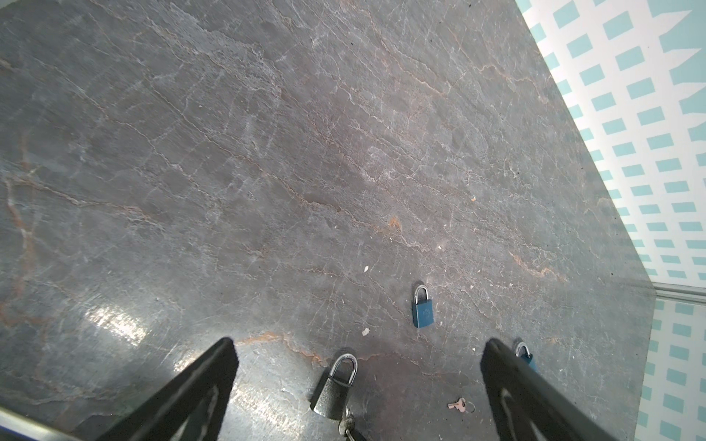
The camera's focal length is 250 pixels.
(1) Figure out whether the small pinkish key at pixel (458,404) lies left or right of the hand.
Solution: right
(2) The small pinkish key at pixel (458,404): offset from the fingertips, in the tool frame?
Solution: right 12.8 cm; down 25.0 cm; forward 11.2 cm
